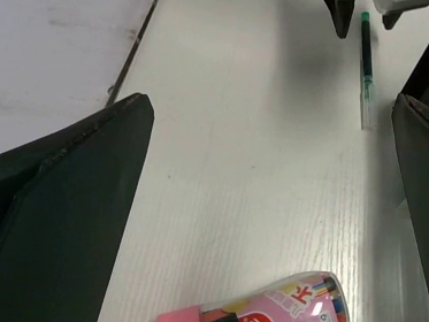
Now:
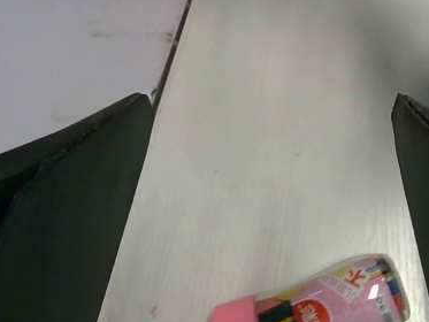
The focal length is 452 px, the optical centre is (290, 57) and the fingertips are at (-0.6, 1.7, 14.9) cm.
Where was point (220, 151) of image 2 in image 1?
[173, 157]
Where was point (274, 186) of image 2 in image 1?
[226, 197]
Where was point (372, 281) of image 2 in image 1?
[317, 298]
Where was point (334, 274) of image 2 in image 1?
[280, 289]
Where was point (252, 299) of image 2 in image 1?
[197, 310]
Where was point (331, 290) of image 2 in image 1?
[277, 305]
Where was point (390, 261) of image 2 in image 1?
[336, 279]
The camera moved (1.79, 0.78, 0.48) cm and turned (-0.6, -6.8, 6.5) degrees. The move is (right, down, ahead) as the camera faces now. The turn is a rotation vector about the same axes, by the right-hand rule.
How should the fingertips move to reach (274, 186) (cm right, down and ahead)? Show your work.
Same point in image 1: (226, 197)
Lens distortion: small
With the camera's turn undone = (226, 197) rotated by (0.6, 6.8, -6.5) degrees = (296, 194)
Shift in x = 296 - 274 = 22 px
Pixels from centre = 296 - 290 = 6 px
Depth = (focal length * move right - pixels from centre * move ahead) / shift = (452 * 1.79 - 6 * 0.48) / 22 = (809.08 - 2.88) / 22 = 806.2 / 22 = 36.6 cm
Right of the camera = (x - centre x) * depth / focal length = (274 - 290) * 36.6 / 452 = -1.3 cm
Down from the camera = (y - centre y) * depth / focal length = (186 - 57) * 36.6 / 452 = 10.4 cm
From the fingertips = (right, down, depth) - fingertips = (-1.3, 10.4, 36.6) - (-0.6, 1.7, 14.9) = (-0.7, 8.7, 21.7) cm
Between the fingers? no
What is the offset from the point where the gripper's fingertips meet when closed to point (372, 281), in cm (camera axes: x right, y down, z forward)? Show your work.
Same point in image 1: (317, 298)
Lens distortion: small
With the camera's turn undone = (317, 298) rotated by (0.6, 6.8, -6.5) degrees = (398, 288)
Shift in x = 398 - 372 = 26 px
Pixels from centre = 398 - 290 = 108 px
Depth = (focal length * move right - pixels from centre * move ahead) / shift = (452 * 1.79 - 108 * 0.48) / 26 = (809.08 - 51.84) / 26 = 757.24 / 26 = 29.1 cm
Right of the camera = (x - centre x) * depth / focal length = (372 - 290) * 29.1 / 452 = 5.3 cm
Down from the camera = (y - centre y) * depth / focal length = (281 - 57) * 29.1 / 452 = 14.4 cm
From the fingertips = (right, down, depth) - fingertips = (5.3, 14.4, 29.1) - (-0.6, 1.7, 14.9) = (5.9, 12.7, 14.2) cm
Between the fingers? no
